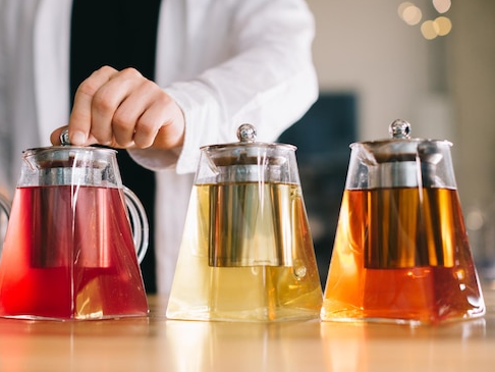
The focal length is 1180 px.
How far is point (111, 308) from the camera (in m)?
0.911
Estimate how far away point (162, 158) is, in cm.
120.2
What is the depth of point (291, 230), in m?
0.894
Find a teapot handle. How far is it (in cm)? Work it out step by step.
Location: (138, 223)
Endpoints: (127, 188), (144, 257)
Span in pixels = sqrt((144 - 127)^2 + (257 - 188)^2) = 71 px
Real span: about 6.1 cm
Distance from the camera = focal length * real span / span in pixels = 1180 * 6.1 / 71 = 101.4 cm
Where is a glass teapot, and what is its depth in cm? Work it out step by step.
Location: (400, 237)
Endpoints: (398, 119), (402, 321)
Span in pixels = sqrt((402 - 398)^2 + (321 - 119)^2) = 202 px
Real span: about 14.9 cm
Distance from the camera = focal length * real span / span in pixels = 1180 * 14.9 / 202 = 87.0 cm
